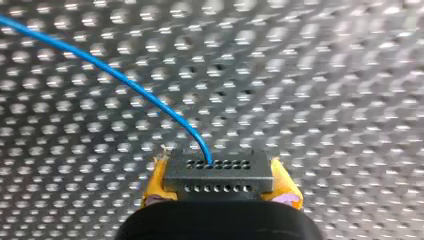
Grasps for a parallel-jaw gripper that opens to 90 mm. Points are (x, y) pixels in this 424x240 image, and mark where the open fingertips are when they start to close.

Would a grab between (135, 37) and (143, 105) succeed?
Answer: Yes

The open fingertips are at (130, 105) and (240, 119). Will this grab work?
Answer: Yes

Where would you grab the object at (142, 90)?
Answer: [[124, 102], [161, 42]]

